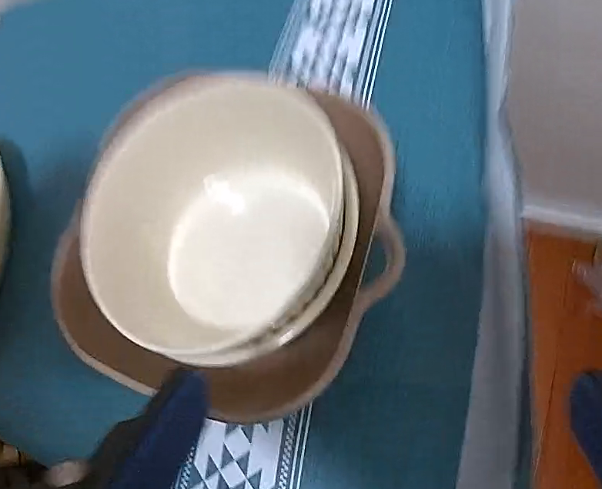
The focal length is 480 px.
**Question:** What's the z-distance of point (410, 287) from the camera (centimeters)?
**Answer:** Roughly 21.3 cm.

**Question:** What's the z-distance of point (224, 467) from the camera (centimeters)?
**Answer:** Roughly 20.6 cm.

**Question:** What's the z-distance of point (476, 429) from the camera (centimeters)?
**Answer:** Roughly 18.6 cm.

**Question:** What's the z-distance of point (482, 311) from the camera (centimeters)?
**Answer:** Roughly 20.1 cm.

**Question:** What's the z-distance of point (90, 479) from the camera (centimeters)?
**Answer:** Roughly 6.9 cm.

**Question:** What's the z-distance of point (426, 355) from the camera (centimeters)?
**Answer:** Roughly 20.2 cm.

